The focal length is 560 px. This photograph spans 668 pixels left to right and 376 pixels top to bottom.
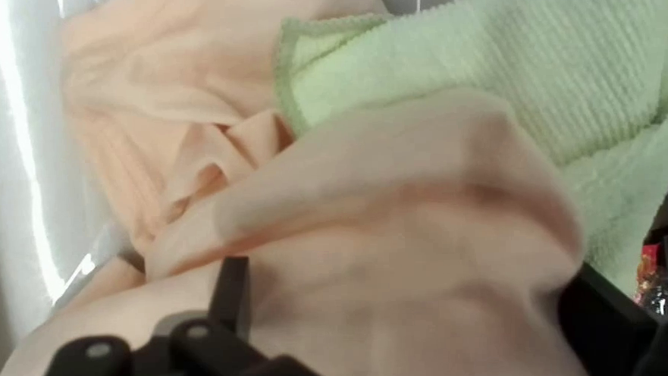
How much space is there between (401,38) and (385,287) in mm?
72

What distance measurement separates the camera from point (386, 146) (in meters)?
0.156

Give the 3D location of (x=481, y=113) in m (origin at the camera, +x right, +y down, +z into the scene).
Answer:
(0.039, -0.020, 0.151)

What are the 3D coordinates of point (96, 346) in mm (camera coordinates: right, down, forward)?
(-46, 30, 103)

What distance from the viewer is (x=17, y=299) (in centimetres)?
24.9

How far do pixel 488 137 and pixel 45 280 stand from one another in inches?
8.16

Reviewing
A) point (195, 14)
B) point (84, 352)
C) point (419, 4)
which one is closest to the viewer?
point (84, 352)

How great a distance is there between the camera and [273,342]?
0.497 feet

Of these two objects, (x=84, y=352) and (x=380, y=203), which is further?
(x=380, y=203)

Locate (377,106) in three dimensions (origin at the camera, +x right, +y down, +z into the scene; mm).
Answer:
(13, -25, 170)

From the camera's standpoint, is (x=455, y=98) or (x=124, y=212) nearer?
(x=455, y=98)

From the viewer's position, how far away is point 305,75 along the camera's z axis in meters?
0.173

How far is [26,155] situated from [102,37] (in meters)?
0.072

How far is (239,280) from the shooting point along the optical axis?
0.139 metres

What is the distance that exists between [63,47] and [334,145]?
0.382 ft

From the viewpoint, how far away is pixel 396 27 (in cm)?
16.4

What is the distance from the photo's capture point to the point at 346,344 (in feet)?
0.492

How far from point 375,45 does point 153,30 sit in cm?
8.7

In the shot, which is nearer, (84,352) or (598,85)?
(84,352)

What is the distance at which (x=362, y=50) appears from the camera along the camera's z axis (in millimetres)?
167

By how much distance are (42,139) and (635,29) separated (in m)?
0.221

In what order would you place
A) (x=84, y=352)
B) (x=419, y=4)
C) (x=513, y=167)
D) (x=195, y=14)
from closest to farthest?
1. (x=84, y=352)
2. (x=513, y=167)
3. (x=195, y=14)
4. (x=419, y=4)

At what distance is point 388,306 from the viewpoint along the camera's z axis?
152 millimetres
